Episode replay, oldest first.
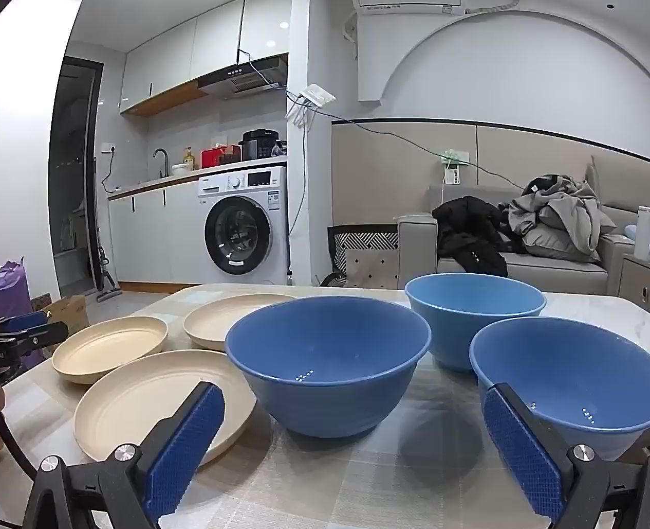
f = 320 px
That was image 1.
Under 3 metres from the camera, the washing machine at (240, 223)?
Yes.
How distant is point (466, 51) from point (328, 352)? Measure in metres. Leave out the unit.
2.80
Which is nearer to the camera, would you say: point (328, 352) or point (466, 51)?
point (328, 352)
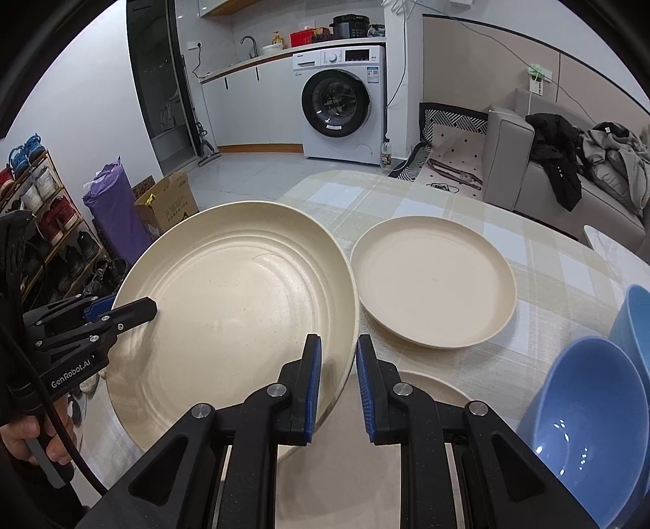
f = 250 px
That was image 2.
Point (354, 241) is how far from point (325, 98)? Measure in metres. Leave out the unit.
1.77
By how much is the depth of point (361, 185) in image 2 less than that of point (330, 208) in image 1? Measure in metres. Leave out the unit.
2.07
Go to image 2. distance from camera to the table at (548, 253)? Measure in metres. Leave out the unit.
0.32
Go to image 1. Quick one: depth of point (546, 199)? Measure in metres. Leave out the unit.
1.58
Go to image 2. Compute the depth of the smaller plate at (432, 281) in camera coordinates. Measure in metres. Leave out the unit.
0.30
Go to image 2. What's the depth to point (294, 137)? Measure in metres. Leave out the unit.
1.96
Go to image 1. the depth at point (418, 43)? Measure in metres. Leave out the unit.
2.10
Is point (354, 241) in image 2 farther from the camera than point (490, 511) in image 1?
Yes.
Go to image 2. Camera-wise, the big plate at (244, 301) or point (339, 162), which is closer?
big plate at (244, 301)
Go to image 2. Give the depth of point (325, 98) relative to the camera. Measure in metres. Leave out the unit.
1.53
